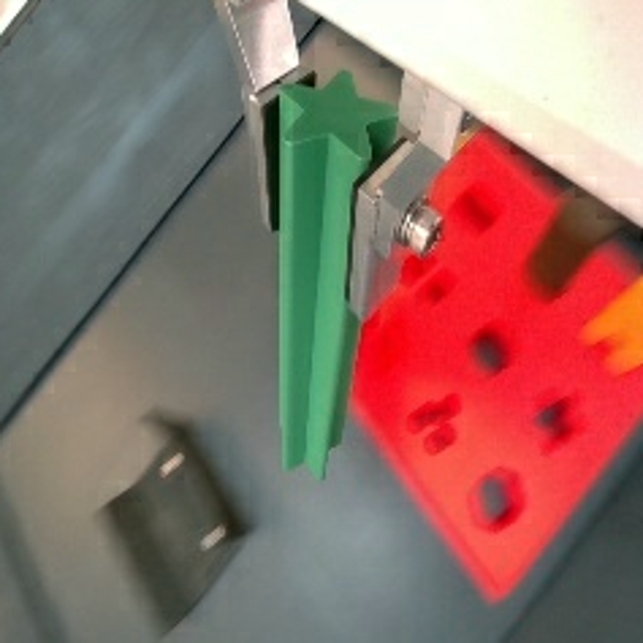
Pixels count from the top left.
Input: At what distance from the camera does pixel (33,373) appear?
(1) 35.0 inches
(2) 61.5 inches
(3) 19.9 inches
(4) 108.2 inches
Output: 3
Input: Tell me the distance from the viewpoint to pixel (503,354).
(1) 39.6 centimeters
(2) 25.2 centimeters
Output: 1
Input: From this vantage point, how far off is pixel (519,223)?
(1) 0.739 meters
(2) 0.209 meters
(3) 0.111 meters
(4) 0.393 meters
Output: 4
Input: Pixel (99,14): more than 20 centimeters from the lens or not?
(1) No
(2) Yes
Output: 2
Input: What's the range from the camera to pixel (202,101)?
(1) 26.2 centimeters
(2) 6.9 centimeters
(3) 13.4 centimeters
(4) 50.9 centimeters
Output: 4
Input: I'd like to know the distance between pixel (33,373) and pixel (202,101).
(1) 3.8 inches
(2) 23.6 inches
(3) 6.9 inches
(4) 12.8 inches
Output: 4
